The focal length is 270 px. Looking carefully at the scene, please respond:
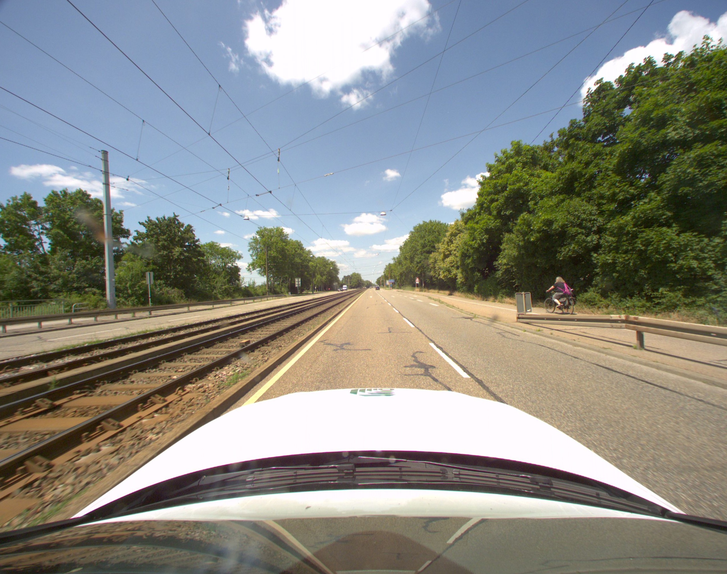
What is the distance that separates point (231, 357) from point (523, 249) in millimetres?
15238

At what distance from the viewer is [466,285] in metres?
32.3

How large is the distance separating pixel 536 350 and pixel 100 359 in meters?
10.7

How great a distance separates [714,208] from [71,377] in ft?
55.8

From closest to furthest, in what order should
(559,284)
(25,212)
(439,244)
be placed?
(559,284) < (25,212) < (439,244)

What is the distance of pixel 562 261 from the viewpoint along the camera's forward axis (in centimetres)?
1376

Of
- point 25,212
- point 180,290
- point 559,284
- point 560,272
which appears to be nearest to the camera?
point 559,284

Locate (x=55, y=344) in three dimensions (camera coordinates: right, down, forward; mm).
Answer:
(-11509, 2147, 10001)

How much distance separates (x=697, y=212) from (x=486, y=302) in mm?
13644

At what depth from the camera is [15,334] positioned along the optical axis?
1306 cm

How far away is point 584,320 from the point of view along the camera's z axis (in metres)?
7.39

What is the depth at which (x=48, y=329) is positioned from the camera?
48.0 feet

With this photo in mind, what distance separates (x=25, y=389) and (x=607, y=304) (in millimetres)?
16899

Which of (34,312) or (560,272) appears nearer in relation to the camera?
(560,272)

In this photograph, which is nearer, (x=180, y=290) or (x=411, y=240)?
(x=180, y=290)

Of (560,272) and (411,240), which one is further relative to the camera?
(411,240)

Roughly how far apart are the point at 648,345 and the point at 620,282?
19.7 feet

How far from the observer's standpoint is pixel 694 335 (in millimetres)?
4824

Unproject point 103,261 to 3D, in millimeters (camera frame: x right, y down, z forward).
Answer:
(-22602, -2025, 23231)

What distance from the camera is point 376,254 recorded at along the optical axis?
56.9 meters

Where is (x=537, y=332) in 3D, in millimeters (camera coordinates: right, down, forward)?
(5261, 1460, 8475)

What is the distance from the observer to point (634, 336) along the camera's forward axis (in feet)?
23.4

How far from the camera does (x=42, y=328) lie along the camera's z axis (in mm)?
13663
